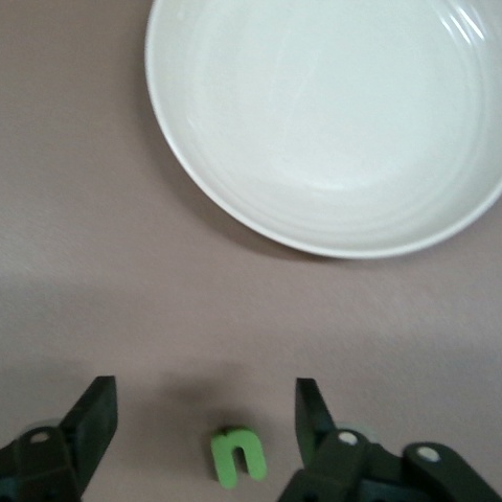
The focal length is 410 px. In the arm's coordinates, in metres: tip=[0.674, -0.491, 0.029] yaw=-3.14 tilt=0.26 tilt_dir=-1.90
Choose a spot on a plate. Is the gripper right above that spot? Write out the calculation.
Plate: at (356, 130)
Where the gripper would land: (203, 393)
Gap right in the picture: about 0.083 m
Gap up in the picture: about 0.136 m
Picture right, in the arm's axes = (cos(yaw), sin(yaw)) = (cos(-3.14), sin(-3.14)) = (-1.000, -0.002)
Picture up, in the arm's axes = (-sin(yaw), cos(yaw)) = (0.002, -1.000)
Move = gap right * picture right + gap up * picture up = 0.083 * (-1.000, -0.002) + 0.136 * (0.002, -1.000) = (-0.083, -0.136) m
New position = tip + move = (0.674, -0.491) + (-0.083, -0.136) = (0.591, -0.627) m
Distance to move = sqrt((-0.083)^2 + (-0.136)^2) = 0.159 m
Lined up (within 0.02 m)? 0.159 >= 0.02, so no
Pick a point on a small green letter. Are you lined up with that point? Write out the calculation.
Small green letter: at (242, 438)
Where the gripper would land: (203, 393)
Gap right in the picture: about 0.018 m
Gap up in the picture: about -0.020 m
Picture right, in the arm's axes = (cos(yaw), sin(yaw)) = (cos(-3.14), sin(-3.14)) = (-1.000, -0.002)
Picture up, in the arm's axes = (-sin(yaw), cos(yaw)) = (0.002, -1.000)
Move = gap right * picture right + gap up * picture up = 0.018 * (-1.000, -0.002) + (-0.020) * (0.002, -1.000) = (-0.018, 0.020) m
New position = tip + move = (0.674, -0.491) + (-0.018, 0.020) = (0.656, -0.471) m
Distance to move = sqrt((-0.018)^2 + 0.020^2) = 0.027 m
Lined up (within 0.02 m)? 0.027 >= 0.02, so no
